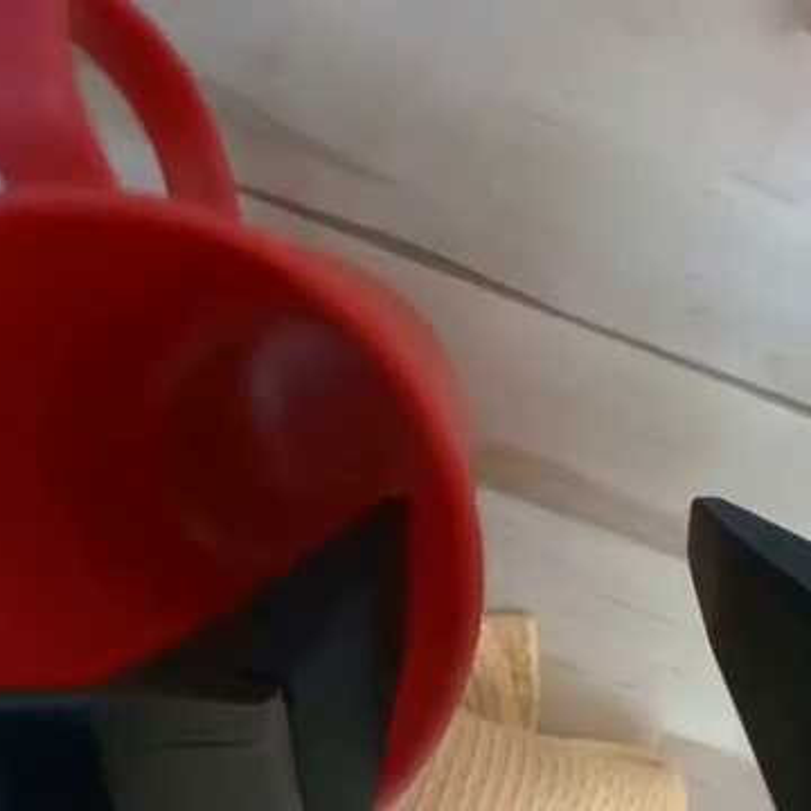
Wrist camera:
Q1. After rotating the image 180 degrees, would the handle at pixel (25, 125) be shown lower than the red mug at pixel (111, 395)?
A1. Yes.

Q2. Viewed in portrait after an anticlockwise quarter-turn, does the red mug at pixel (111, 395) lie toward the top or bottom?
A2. Bottom.

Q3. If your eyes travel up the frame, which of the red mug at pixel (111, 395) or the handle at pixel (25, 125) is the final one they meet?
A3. The handle.

